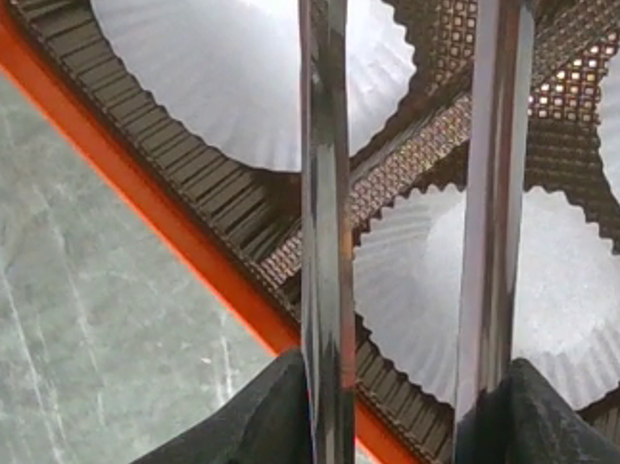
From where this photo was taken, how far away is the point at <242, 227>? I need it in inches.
9.7 inches

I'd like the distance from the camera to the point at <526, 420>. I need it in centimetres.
10.4 centimetres

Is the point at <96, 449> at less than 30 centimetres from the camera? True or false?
False

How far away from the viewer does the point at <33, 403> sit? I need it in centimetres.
41.6 centimetres

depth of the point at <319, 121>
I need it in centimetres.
13.9 centimetres

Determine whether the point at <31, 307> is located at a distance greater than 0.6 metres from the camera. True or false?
False

